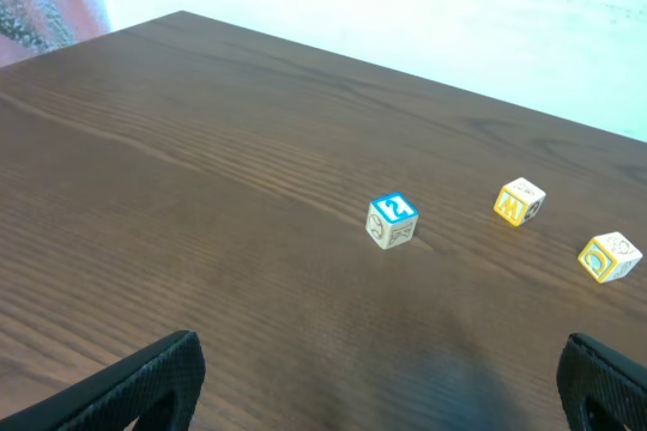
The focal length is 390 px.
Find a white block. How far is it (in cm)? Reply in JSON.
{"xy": [522, 196], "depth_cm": 35.2}
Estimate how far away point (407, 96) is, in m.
0.535
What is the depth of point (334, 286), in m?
0.283
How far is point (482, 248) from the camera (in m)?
0.337
